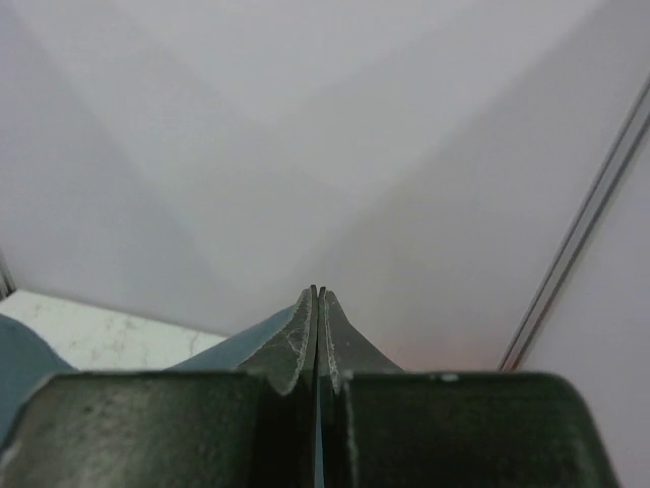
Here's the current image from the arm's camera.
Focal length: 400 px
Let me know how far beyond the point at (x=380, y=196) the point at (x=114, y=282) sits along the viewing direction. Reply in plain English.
The offset in depth of the point at (x=114, y=282) relative to the point at (x=380, y=196) is 9.0 inches.

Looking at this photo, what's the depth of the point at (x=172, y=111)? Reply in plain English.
The image puts the point at (x=172, y=111) at a depth of 27.1 inches.

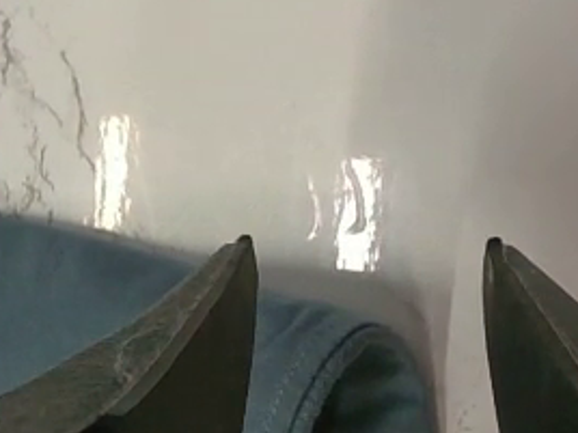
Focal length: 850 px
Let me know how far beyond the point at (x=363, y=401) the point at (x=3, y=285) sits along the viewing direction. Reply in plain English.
The offset in depth of the point at (x=3, y=285) relative to the point at (x=363, y=401) is 2.0 inches.

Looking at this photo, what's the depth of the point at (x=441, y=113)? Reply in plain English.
The image puts the point at (x=441, y=113) at a depth of 7.6 inches.

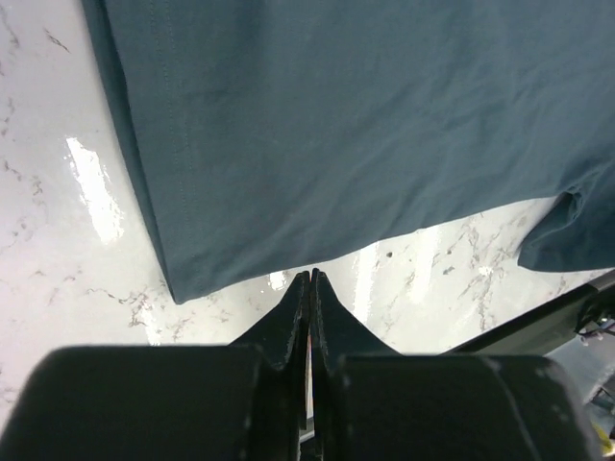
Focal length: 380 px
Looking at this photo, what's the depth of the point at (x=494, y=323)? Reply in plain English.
The image puts the point at (x=494, y=323) at a depth of 18.3 inches.

